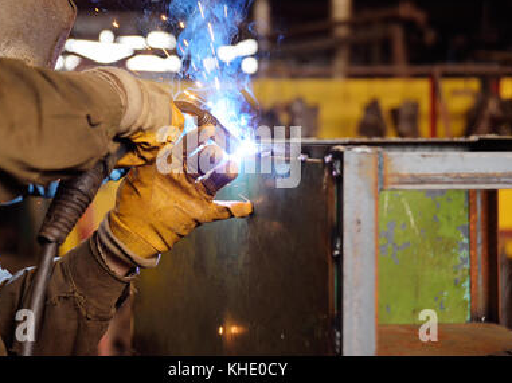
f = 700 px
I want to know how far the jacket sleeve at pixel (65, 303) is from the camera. 35.4 inches
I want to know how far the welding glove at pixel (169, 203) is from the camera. 32.7 inches
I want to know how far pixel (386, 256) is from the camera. 43.2 inches
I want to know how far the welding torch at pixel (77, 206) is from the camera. 30.0 inches
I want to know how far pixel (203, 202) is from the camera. 33.0 inches
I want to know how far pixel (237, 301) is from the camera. 37.3 inches
